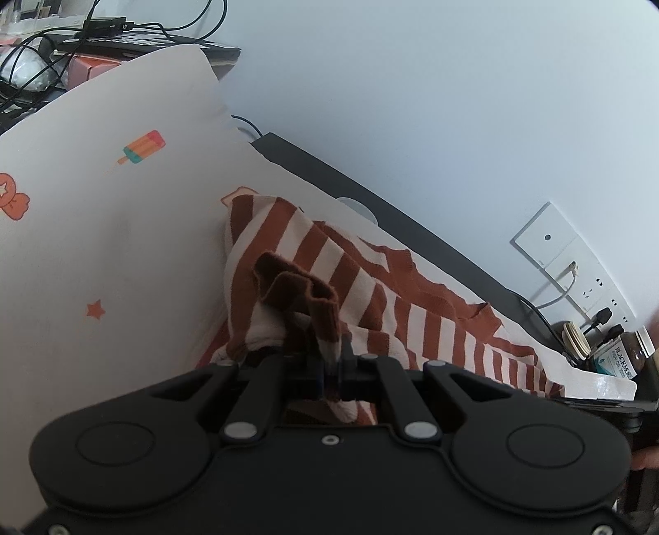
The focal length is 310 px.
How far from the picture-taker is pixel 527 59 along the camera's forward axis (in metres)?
0.27

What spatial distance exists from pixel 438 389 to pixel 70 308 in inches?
7.35

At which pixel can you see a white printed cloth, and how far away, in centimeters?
(103,231), 16.9 centimeters

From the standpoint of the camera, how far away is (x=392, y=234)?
36.7cm

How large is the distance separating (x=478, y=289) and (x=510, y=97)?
0.27 metres

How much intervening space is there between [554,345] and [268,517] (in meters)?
0.57

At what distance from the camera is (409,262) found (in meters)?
0.31

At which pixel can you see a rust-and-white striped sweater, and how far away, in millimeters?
(371, 284), 238 millimeters

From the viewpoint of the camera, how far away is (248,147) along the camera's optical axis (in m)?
0.32

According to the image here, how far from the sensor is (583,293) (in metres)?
0.43

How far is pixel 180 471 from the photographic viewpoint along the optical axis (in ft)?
0.14

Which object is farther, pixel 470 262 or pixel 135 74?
pixel 470 262

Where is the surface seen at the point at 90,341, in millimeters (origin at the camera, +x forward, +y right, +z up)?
(126, -131, -40)

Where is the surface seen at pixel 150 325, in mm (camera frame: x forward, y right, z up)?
(153, -103, -33)

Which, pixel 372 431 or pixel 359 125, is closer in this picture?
pixel 372 431

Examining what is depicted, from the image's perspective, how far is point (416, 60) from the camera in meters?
0.32

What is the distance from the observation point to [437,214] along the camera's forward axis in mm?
431

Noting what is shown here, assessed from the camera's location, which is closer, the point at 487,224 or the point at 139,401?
the point at 139,401

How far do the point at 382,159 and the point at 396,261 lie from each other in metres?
0.17
